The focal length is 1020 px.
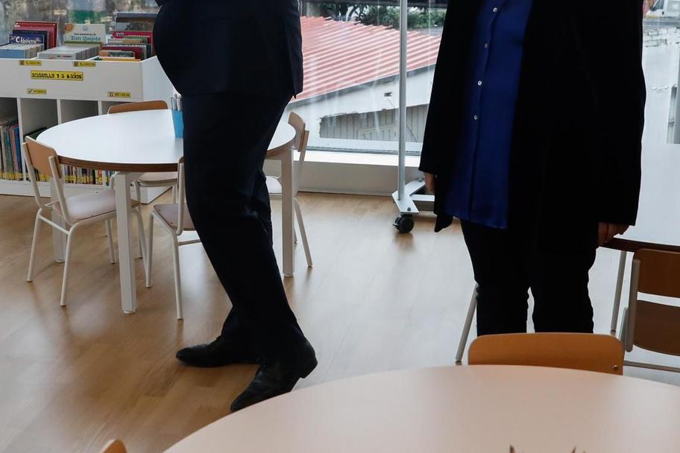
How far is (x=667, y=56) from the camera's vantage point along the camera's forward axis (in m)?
5.75

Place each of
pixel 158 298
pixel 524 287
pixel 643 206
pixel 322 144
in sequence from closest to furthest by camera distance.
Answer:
1. pixel 524 287
2. pixel 643 206
3. pixel 158 298
4. pixel 322 144

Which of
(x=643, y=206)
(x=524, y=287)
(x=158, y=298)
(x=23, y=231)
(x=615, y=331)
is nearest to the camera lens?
(x=524, y=287)

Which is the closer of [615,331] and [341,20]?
[615,331]

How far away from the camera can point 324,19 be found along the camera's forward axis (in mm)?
6126

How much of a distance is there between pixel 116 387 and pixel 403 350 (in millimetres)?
1078

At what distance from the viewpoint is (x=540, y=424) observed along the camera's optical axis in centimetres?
169

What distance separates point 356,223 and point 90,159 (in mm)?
1929

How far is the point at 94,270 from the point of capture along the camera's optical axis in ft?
15.7

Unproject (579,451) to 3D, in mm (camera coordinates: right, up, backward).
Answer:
(371, -347, -1615)

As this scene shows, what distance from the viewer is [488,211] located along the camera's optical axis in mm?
2451

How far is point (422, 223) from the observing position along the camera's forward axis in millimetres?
5519

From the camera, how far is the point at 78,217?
4259mm

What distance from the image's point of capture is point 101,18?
20.5 ft

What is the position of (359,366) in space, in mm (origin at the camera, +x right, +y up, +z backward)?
(68, -511, -3761)

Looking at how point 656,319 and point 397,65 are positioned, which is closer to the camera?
point 656,319

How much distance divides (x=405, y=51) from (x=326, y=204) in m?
1.02

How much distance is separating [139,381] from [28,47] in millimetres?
2829

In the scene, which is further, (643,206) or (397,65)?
(397,65)

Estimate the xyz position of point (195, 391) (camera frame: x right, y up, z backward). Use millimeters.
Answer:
(-500, -568, -3544)

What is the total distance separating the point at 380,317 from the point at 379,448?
2607 millimetres

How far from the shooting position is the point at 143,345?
393 cm

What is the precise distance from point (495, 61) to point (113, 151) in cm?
208
